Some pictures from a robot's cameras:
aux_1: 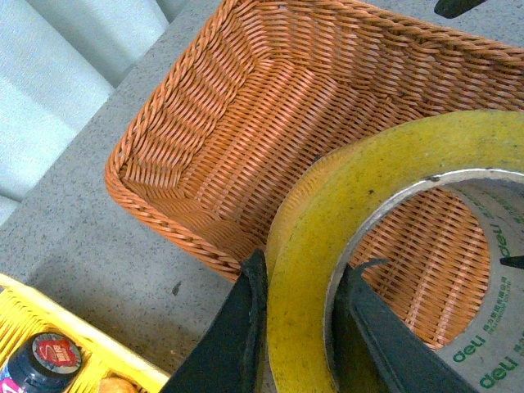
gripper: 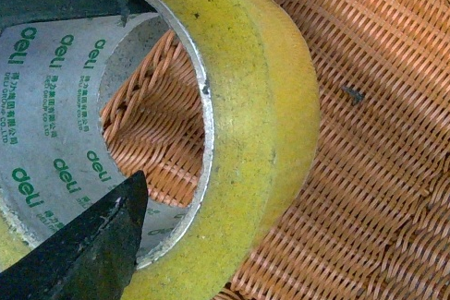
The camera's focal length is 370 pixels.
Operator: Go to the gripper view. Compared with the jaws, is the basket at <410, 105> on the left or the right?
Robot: right
